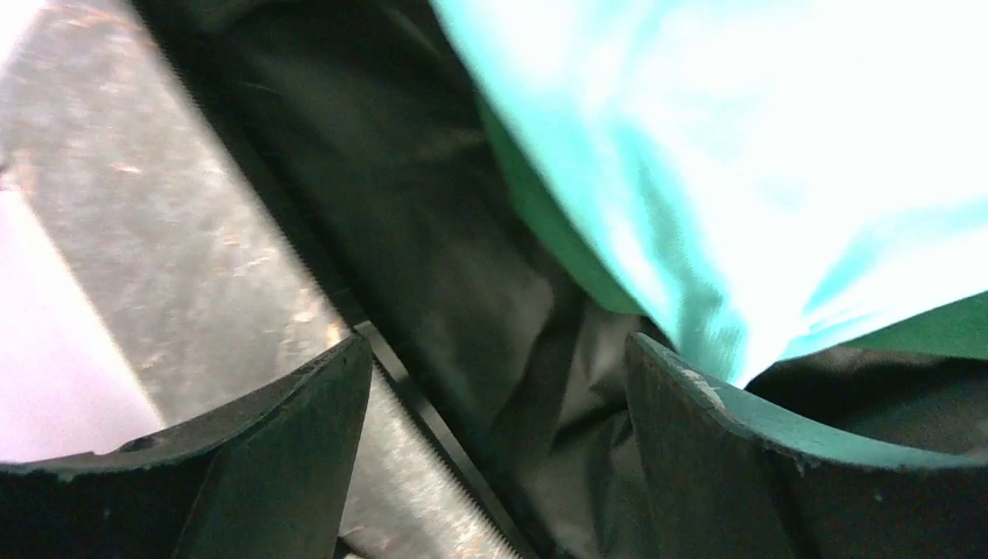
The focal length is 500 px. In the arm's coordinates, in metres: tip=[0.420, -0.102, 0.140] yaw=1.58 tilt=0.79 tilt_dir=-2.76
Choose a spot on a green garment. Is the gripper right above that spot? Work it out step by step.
Green garment: at (941, 332)
Where the gripper would land: (561, 294)
Offset right in the image ≈ 0.125 m
Offset up in the image ≈ 0.003 m
Image right, in the arm's axes = (cos(yaw), sin(yaw)) = (cos(1.58), sin(1.58)) = (-0.009, 1.000)
Image up, in the arm's axes = (-sin(yaw), cos(yaw)) = (-1.000, -0.009)
Move = offset right × image right + offset up × image up = 0.125 × (-0.009, 1.000) + 0.003 × (-1.000, -0.009) = (-0.004, 0.125) m
Goal = tip + move = (0.420, -0.102) + (-0.004, 0.125) = (0.416, 0.023) m
Distance to move = √((-0.004)² + 0.125²) = 0.125 m
Lined up (within 0.02 m)? 0.125 ≥ 0.02, so no
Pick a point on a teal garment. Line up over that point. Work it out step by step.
Teal garment: at (714, 127)
Where the gripper would land: (561, 294)
Offset right in the image ≈ 0.058 m
Offset up in the image ≈ 0.063 m
Image right, in the arm's axes = (cos(yaw), sin(yaw)) = (cos(1.58), sin(1.58)) = (-0.009, 1.000)
Image up, in the arm's axes = (-sin(yaw), cos(yaw)) = (-1.000, -0.009)
Move = offset right × image right + offset up × image up = 0.058 × (-0.009, 1.000) + 0.063 × (-1.000, -0.009) = (-0.064, 0.057) m
Goal = tip + move = (0.420, -0.102) + (-0.064, 0.057) = (0.356, -0.045) m
Distance to move = √((-0.064)² + 0.057²) = 0.086 m
Lined up before the move (within 0.02 m)? 0.086 ≥ 0.02, so no
